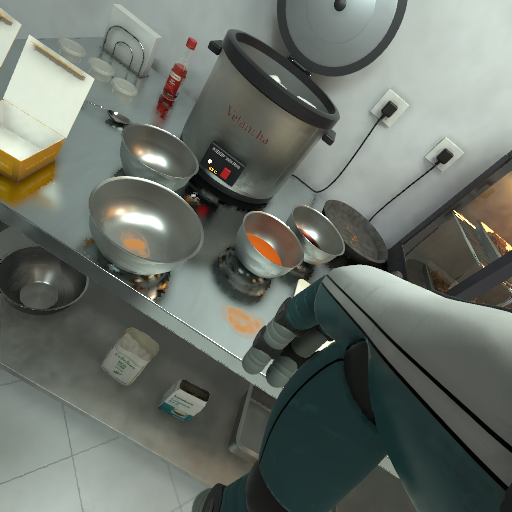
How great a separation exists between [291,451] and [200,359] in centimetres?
132.8

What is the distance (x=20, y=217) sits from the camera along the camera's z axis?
0.526 m

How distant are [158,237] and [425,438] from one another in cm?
63.8

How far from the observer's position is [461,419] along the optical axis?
5.4 cm

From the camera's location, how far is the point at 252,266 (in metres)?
0.707

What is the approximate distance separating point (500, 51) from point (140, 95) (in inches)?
40.23

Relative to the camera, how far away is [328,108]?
0.919m

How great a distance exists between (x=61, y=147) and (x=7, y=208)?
164 millimetres

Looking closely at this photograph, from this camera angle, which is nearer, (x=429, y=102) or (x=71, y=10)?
(x=429, y=102)

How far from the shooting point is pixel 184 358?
1.305 m

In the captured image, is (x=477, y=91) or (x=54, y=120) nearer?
(x=54, y=120)

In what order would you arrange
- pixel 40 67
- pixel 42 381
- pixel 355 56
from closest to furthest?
1. pixel 40 67
2. pixel 355 56
3. pixel 42 381

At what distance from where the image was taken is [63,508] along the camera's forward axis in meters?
1.037

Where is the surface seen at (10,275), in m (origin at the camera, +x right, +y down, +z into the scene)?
(-0.805, 0.064, 1.095)

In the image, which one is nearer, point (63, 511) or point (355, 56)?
point (355, 56)

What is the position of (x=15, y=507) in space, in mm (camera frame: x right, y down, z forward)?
(-708, 740, 982)

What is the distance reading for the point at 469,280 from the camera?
78.7 centimetres

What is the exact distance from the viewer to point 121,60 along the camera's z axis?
104.1 centimetres

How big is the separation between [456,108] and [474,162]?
0.190m

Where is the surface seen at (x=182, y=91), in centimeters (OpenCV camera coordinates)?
(-26.5, -59.2, 120.2)

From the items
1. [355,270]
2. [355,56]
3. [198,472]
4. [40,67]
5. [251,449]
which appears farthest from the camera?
[251,449]

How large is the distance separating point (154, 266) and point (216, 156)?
1.294 feet

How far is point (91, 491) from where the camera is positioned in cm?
109.9
